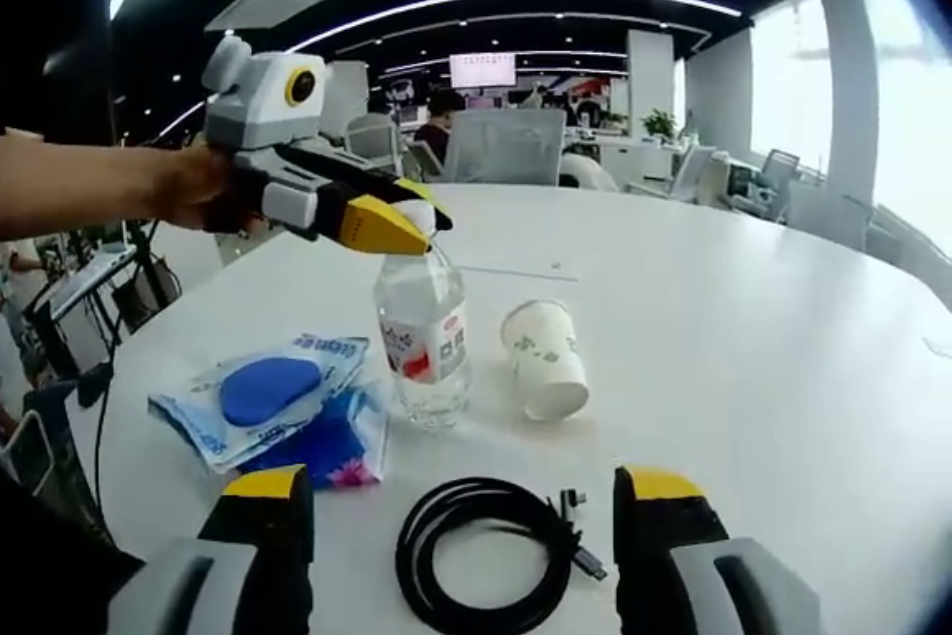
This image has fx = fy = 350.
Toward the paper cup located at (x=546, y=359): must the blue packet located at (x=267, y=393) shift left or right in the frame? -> right
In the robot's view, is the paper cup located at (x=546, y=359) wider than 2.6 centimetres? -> Yep.
